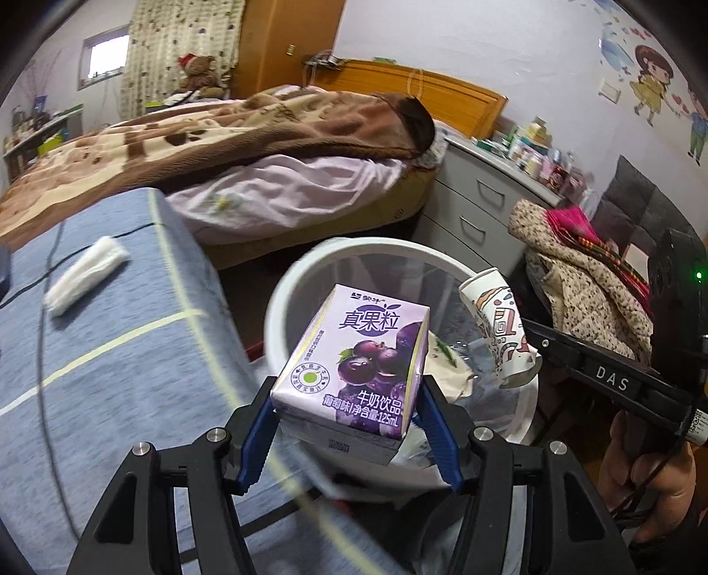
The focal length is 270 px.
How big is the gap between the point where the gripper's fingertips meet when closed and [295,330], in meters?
0.098

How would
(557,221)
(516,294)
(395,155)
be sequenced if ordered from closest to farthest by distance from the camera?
(557,221) → (516,294) → (395,155)

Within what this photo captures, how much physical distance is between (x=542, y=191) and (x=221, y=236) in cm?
80.6

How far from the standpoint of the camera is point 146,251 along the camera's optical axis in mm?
211

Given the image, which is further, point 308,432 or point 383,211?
point 383,211

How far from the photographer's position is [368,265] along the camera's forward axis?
0.290 metres

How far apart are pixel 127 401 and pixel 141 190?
333 millimetres

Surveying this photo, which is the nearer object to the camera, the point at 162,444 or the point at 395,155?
the point at 162,444

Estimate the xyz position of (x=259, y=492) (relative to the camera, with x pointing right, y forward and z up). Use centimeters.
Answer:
(-5.0, 11.8, -9.9)

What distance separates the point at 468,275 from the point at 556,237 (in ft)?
1.337

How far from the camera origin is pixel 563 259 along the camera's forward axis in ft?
1.450

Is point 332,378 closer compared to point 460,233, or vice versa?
point 332,378

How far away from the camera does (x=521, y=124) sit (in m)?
0.789

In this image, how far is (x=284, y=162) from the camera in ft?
1.731

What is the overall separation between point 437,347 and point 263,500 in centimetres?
18.8

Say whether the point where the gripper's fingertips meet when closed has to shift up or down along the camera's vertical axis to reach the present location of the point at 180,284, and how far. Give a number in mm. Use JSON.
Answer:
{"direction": "up", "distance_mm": 57}

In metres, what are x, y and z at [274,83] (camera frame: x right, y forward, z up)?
(-0.538, 1.350, 1.581)

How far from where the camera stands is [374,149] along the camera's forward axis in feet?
2.156

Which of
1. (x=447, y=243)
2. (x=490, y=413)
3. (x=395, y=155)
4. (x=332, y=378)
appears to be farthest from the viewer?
(x=447, y=243)

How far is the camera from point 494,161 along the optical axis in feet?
2.036

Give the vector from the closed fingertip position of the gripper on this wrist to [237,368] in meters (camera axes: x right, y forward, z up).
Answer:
(-0.081, 0.050, -0.007)

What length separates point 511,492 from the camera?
0.048 metres

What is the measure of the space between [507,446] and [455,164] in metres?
0.870

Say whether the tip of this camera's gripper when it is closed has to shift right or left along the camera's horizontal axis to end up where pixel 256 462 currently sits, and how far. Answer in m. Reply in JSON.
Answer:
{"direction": "left", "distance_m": 0.030}

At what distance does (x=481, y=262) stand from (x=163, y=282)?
84.6 centimetres

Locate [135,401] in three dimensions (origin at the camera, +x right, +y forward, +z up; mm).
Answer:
(-140, 127, -59)

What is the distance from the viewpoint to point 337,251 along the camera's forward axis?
25.6 centimetres
